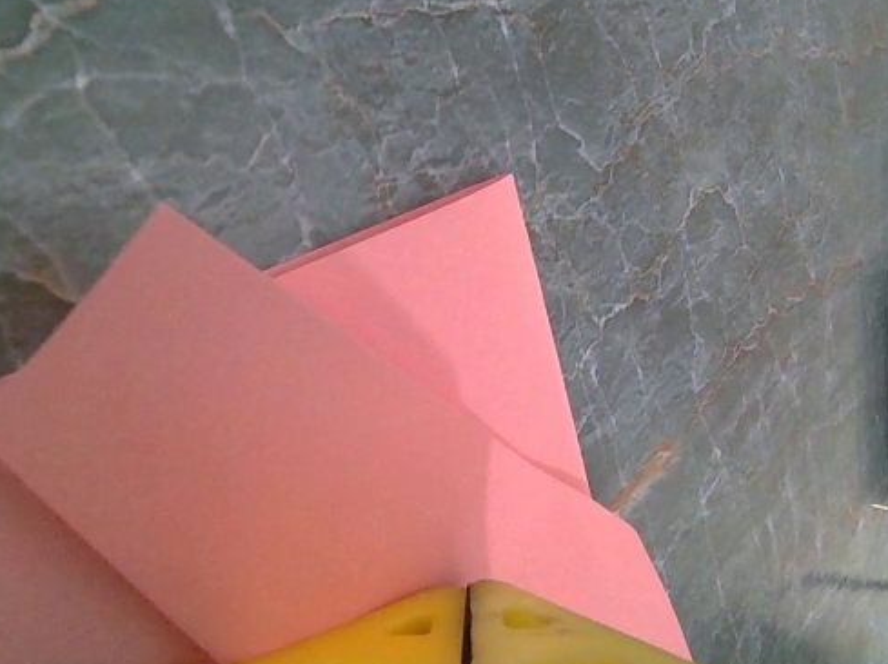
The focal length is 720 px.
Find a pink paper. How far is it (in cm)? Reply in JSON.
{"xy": [264, 474], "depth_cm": 7.3}
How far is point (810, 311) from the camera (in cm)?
18.2
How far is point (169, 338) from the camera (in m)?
0.067
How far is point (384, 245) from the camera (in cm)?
8.6
